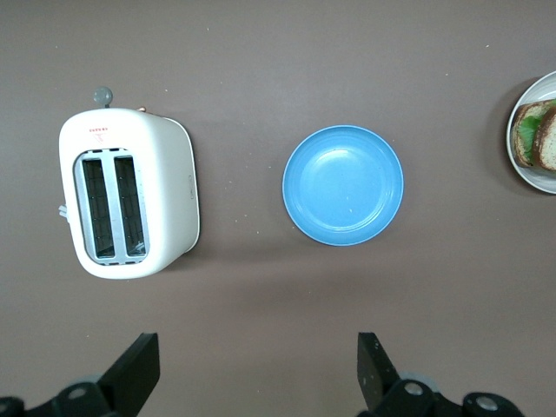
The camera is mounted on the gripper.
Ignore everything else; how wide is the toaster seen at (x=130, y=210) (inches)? Around 7 in
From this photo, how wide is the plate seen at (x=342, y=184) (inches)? Around 8 in
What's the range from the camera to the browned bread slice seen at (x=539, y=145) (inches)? Around 20 in
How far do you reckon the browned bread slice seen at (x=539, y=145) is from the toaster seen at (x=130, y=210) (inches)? Around 24 in
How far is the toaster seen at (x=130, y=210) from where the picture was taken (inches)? Around 17 in
